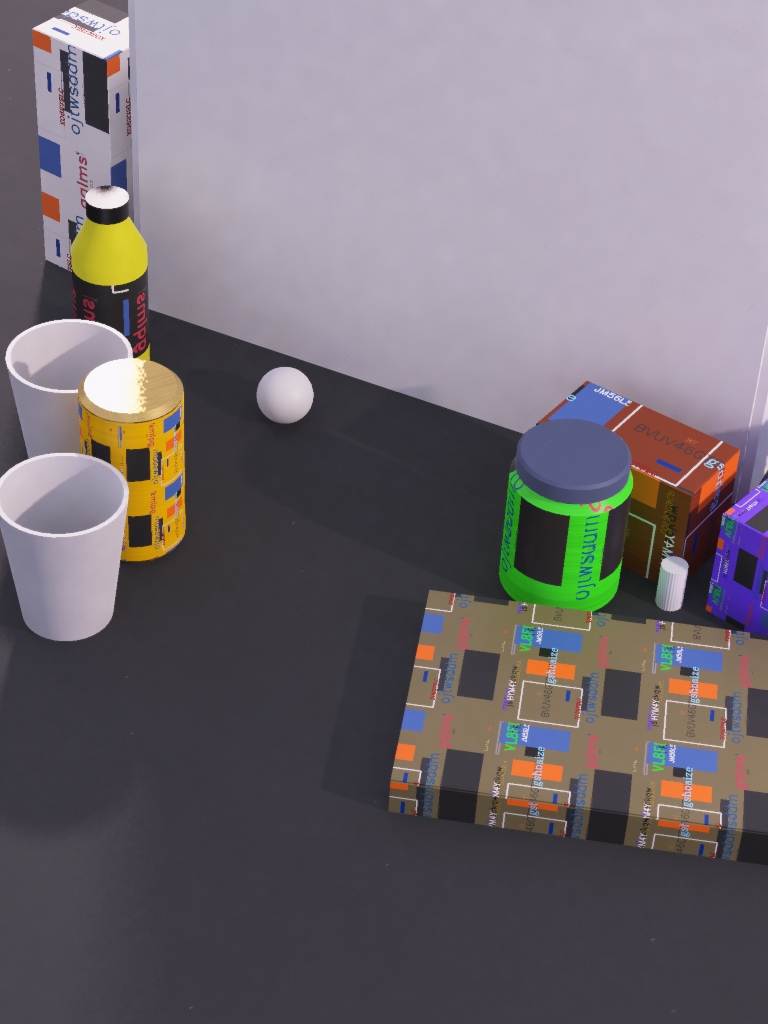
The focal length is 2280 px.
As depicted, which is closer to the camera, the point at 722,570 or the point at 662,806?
the point at 662,806

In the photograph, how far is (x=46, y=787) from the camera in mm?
1330

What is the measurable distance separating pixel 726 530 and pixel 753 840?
0.22 metres

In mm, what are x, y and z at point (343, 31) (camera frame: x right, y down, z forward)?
(-26, -313, 1489)

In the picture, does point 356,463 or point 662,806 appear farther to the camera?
point 356,463

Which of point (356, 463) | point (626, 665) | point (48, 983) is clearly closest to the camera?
point (48, 983)

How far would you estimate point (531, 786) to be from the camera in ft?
4.31

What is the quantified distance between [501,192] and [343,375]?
0.22m

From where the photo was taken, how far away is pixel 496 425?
161.9 cm

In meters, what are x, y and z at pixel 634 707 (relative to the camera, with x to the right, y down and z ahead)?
(0.150, 0.117, 1.367)

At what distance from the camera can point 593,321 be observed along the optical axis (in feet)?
5.02

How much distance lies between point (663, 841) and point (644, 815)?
0.073ft

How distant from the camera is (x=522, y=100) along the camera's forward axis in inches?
57.34

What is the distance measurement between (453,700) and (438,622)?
0.227 feet

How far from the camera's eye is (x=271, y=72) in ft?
5.03

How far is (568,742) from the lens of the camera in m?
1.34

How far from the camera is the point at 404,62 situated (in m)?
1.48
